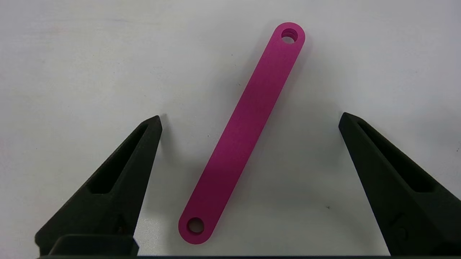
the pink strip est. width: 0.7 inches.
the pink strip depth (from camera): 4.7 inches.
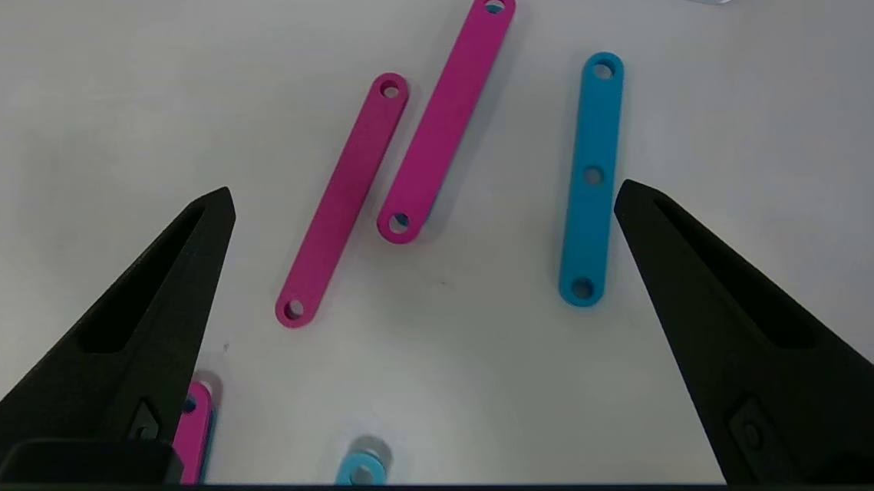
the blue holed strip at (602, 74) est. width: 0.7 inches.
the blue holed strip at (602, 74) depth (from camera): 9.3 inches.
